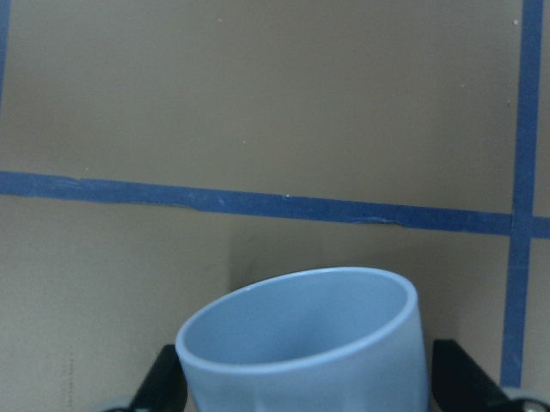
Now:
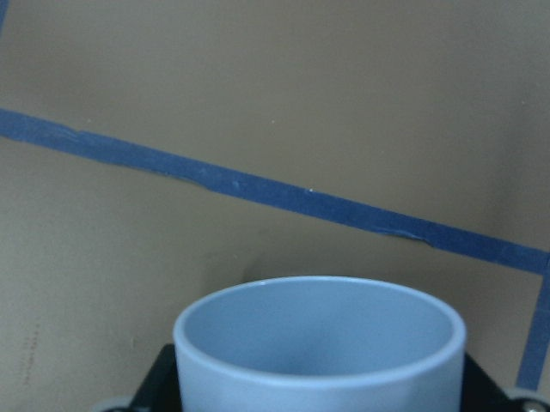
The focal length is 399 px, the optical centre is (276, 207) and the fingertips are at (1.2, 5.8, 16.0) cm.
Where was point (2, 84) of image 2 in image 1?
[8, 150]
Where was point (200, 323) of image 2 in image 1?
[201, 332]
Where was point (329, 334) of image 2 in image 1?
[323, 320]
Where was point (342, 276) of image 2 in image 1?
[324, 268]
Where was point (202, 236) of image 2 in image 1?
[200, 252]
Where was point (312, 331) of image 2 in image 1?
[309, 319]
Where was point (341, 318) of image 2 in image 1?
[332, 302]
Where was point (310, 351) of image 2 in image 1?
[310, 336]
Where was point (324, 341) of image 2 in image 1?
[320, 326]
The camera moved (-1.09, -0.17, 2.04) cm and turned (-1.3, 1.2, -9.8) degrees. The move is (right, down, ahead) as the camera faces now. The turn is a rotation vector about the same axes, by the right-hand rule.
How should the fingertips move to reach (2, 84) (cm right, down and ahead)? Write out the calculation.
Same point in image 1: (8, 150)
Lens distortion: small, but the parallax is too slight for a reliable depth
Depth by eye ≈ 14.3 cm
Right of the camera = (x - centre x) · depth / focal length = (2 - 276) · 14.3 / 399 = -9.8 cm
Down from the camera = (y - centre y) · depth / focal length = (84 - 207) · 14.3 / 399 = -4.4 cm
From the fingertips = (right, down, depth) - fingertips = (-9.8, -4.4, 14.3) - (1.2, 5.8, 16.0) = (-11.0, -10.2, -1.7) cm
Would the fingertips close on that exact spot? no
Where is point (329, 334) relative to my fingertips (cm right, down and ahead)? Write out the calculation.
Same point in image 1: (323, 320)
Lens distortion: small
Corrected for the turn = (323, 320) rotated by (1.3, -1.2, 9.8) degrees = (295, 316)
Shift in x = 295 - 329 = -34 px
Pixels from centre = 295 - 276 = 19 px
Depth = (focal length · move right - pixels from centre · move ahead) / shift = (399 · (-1.09) - 19 · 2.04) / (-34) = (-434.91 - 38.76) / (-34) = -473.67 / (-34) = 13.9 cm
Right of the camera = (x - centre x) · depth / focal length = (329 - 276) · 13.9 / 399 = 1.8 cm
Down from the camera = (y - centre y) · depth / focal length = (334 - 207) · 13.9 / 399 = 4.4 cm
From the fingertips = (right, down, depth) - fingertips = (1.8, 4.4, 13.9) - (1.2, 5.8, 16.0) = (0.6, -1.4, -2.1) cm
Would the fingertips close on that exact spot? maybe
